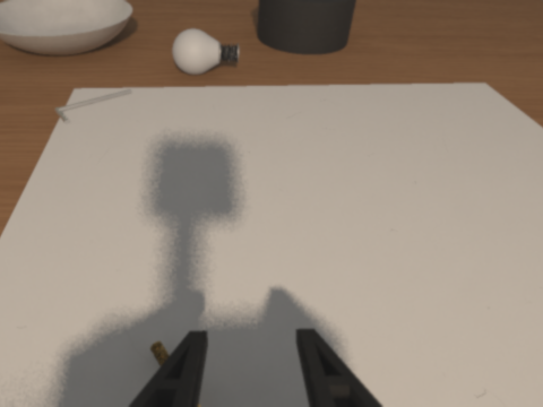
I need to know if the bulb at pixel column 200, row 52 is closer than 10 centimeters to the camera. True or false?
False.
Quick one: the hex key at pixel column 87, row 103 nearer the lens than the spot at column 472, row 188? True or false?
False.
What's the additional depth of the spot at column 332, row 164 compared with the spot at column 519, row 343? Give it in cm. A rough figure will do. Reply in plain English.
9 centimeters, approximately.
